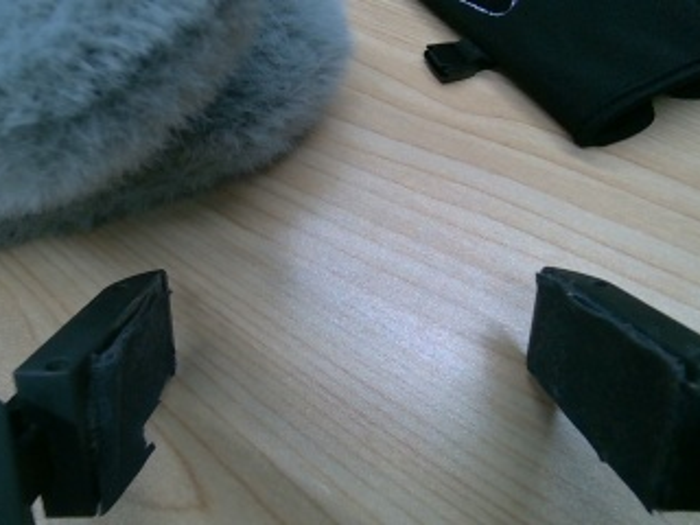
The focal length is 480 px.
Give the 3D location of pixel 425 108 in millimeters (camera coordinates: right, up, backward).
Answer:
(22, 46, -144)

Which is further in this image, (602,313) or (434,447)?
(434,447)

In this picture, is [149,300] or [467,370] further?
[467,370]

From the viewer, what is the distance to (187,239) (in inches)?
4.57

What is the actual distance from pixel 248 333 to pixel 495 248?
2.52 inches

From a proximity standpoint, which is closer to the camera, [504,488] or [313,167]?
[504,488]

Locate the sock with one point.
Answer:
[44, 99]

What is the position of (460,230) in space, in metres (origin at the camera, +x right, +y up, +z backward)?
(0.028, 0.008, -0.123)

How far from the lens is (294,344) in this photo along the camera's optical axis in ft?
0.34

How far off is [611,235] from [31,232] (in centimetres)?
14.6

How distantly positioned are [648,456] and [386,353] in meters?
0.05

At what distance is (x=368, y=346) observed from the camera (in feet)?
0.35

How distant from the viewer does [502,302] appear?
114mm

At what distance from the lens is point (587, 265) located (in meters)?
0.12

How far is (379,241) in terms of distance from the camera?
120 mm

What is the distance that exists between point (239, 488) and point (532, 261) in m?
0.09

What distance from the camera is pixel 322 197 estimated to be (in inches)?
4.93

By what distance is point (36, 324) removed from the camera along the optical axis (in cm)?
10.2
